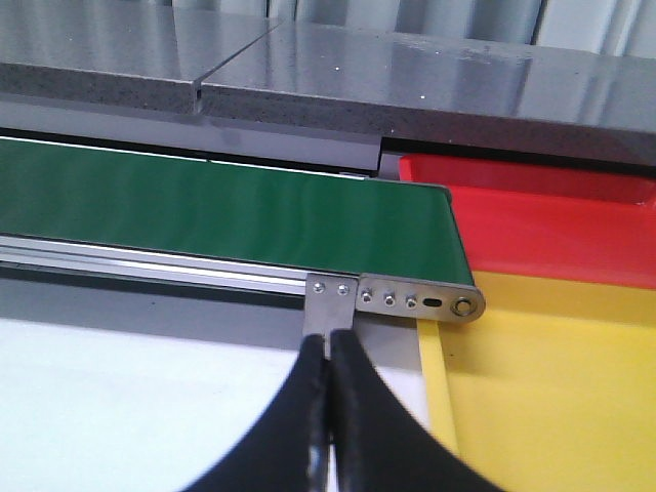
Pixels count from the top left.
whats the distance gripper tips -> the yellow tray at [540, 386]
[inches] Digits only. 10.8
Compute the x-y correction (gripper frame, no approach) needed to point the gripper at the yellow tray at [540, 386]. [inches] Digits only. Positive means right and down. [5.5, 5.7]
